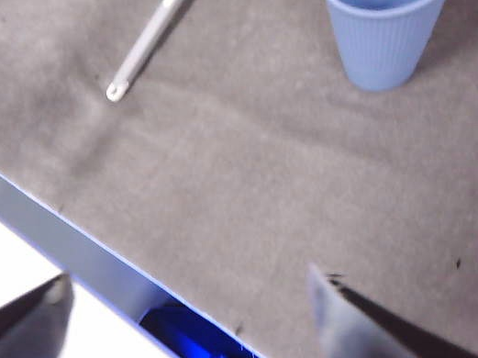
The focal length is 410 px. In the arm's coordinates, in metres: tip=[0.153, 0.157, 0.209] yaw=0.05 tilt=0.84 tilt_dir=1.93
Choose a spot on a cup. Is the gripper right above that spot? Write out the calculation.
Cup: at (384, 31)
Going straight down, the gripper lands at: (276, 342)
Offset right in the image ≈ 0.091 m
Offset up in the image ≈ 0.169 m
Image right, in the arm's axes = (cos(yaw), sin(yaw)) = (cos(0.05), sin(0.05)) = (0.999, 0.050)
Image up, in the arm's axes = (-sin(yaw), cos(yaw)) = (-0.050, 0.999)
Move = offset right × image right + offset up × image up = 0.091 × (0.999, 0.050) + 0.169 × (-0.050, 0.999) = (0.082, 0.173) m
New position = tip + move = (0.153, 0.157) + (0.082, 0.173) = (0.235, 0.330) m
Distance to move = √(0.082² + 0.173²) = 0.191 m
Lined up (within 0.02 m)? 0.191 ≥ 0.02, so no
